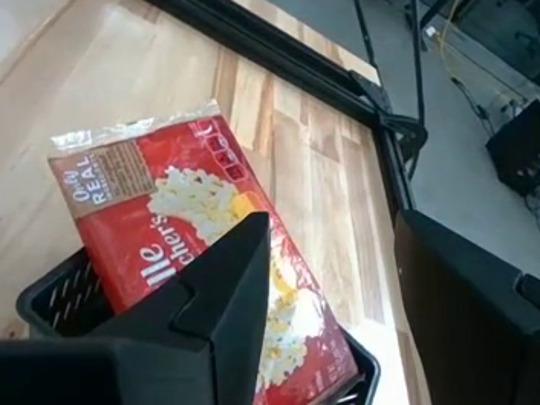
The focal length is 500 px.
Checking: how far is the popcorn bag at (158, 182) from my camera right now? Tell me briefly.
Maybe 0.239 m.

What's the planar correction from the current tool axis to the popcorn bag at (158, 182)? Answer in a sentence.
The alignment correction needed for the popcorn bag at (158, 182) in the gripper frame is 0.078 m left and 0.040 m down.

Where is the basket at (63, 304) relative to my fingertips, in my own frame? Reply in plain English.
0.112 m left, 0.079 m down and 0.081 m forward to reach the basket at (63, 304).

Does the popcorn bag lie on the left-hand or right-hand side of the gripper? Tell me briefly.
left

